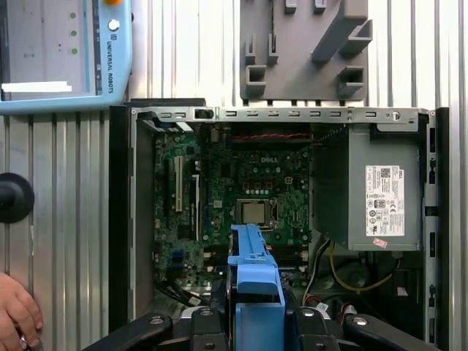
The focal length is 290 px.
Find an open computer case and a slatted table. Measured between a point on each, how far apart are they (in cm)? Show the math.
Open computer case: pixel (121, 220), depth: about 30.4 cm
Slatted table: pixel (72, 220), depth: about 47.6 cm
Gap in the image plane: about 15.0 cm
Depth gap = 47.6 - 30.4 = 17.2 cm
Straight-line distance = sqrt(gap in the image plane^2 + depth gap^2) = sqrt(15.0^2 + 17.2^2) = 22.8 cm
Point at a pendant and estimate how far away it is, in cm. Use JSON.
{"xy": [59, 52], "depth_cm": 44.6}
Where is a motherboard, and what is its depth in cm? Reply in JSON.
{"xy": [242, 183], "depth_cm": 45.5}
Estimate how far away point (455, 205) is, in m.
0.471
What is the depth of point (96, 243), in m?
0.476
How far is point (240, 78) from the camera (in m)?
0.469
